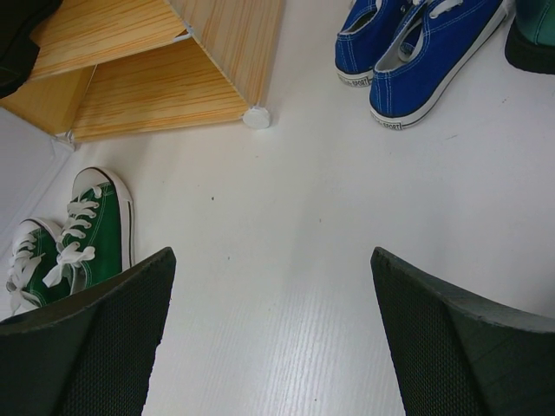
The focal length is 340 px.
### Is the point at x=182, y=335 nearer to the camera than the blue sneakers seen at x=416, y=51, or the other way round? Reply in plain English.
The blue sneakers seen at x=416, y=51 are closest.

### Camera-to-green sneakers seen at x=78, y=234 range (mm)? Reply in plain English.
About 439 millimetres.

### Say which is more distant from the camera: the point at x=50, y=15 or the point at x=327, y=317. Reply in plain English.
Farther: the point at x=50, y=15

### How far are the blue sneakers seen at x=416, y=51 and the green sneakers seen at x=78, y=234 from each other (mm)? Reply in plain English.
455 millimetres

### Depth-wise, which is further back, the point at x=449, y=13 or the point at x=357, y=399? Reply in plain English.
The point at x=449, y=13, by depth.

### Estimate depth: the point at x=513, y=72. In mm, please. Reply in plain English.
Estimated at 352 millimetres.

